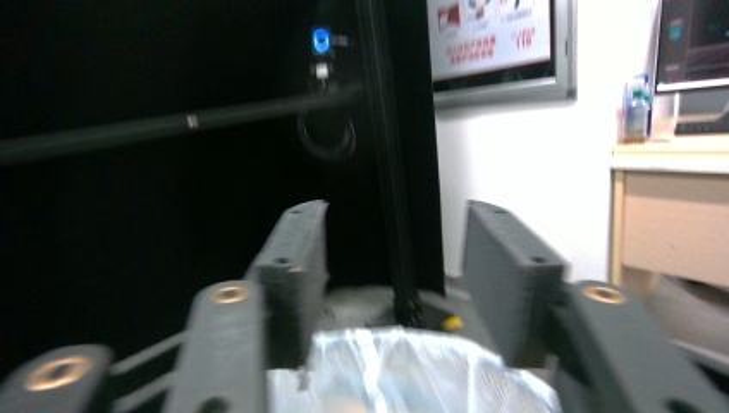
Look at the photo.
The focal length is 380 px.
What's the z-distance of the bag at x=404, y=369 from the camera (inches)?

10.1 in

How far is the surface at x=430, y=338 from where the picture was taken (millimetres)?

250 mm

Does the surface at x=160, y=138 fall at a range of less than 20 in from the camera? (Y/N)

N

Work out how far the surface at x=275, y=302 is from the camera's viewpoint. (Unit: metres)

0.075 m

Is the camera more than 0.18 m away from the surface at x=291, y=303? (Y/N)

N

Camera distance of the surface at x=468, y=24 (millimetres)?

1368 mm

